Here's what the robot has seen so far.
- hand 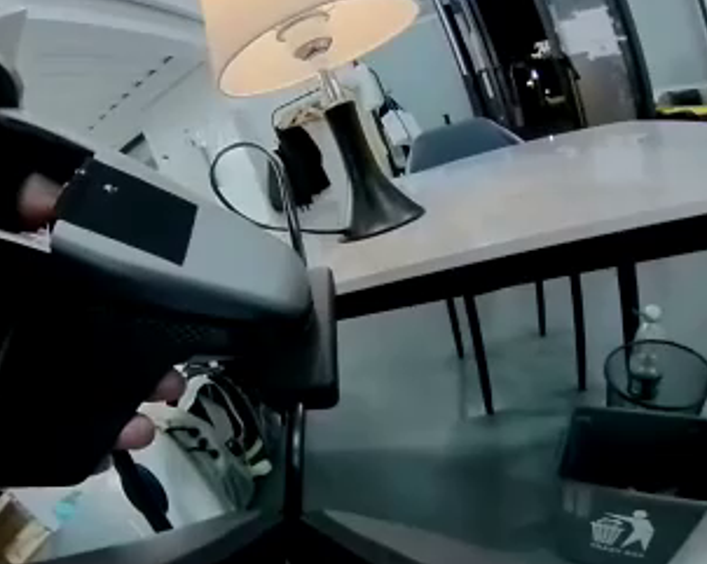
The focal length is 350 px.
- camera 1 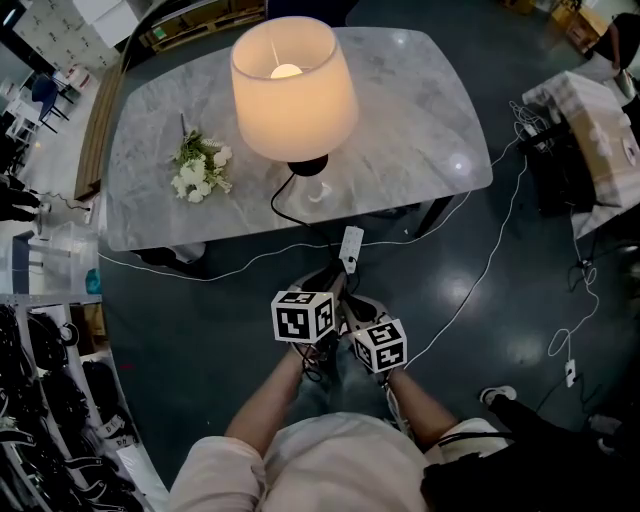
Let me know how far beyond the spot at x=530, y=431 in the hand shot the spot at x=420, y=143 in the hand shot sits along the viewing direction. Around 33 cm
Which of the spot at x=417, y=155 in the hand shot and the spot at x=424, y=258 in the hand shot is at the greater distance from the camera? The spot at x=417, y=155 in the hand shot
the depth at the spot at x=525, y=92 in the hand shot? Around 303 cm
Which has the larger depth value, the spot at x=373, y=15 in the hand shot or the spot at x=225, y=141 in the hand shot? The spot at x=225, y=141 in the hand shot
